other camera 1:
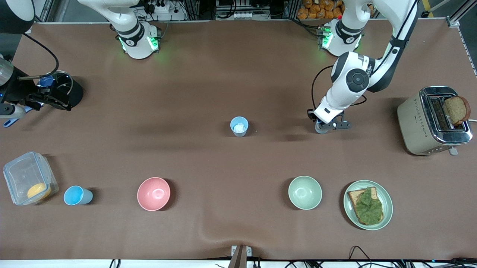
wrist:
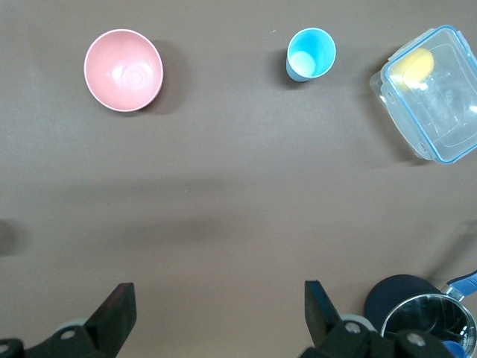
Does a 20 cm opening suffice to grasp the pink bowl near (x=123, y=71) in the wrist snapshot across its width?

yes

